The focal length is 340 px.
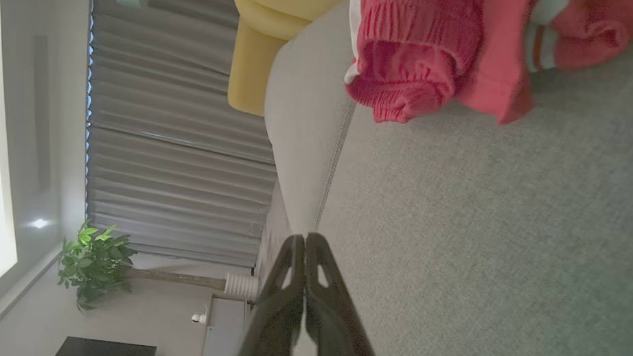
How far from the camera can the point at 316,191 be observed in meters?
0.651

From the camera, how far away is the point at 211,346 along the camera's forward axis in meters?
2.526

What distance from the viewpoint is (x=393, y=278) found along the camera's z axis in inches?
8.92

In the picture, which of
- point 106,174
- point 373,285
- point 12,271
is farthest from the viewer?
point 106,174

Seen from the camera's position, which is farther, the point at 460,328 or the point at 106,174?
the point at 106,174

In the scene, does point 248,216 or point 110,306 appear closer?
point 110,306

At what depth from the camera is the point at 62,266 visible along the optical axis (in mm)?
3020

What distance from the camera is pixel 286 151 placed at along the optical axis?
0.958 m

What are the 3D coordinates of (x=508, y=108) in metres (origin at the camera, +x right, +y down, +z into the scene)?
(0.076, -0.027, 0.141)

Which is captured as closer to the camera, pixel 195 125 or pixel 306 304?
pixel 306 304

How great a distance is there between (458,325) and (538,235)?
60 millimetres

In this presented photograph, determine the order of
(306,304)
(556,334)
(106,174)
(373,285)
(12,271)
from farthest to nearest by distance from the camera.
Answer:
1. (106,174)
2. (12,271)
3. (373,285)
4. (556,334)
5. (306,304)

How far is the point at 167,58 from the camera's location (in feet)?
11.316

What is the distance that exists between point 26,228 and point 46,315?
964 millimetres

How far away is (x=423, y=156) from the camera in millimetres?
230

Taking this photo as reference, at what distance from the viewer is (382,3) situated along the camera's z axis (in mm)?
150

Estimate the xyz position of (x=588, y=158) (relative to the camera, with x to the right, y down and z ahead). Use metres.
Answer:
(0.102, -0.007, 0.131)

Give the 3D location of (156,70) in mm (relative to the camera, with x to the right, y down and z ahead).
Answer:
(-1615, -1080, 3461)

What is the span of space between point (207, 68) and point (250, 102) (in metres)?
0.994

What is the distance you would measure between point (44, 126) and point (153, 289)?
197.0cm

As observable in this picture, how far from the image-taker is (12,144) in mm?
2805

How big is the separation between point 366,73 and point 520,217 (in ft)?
0.411

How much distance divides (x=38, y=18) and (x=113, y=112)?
978mm
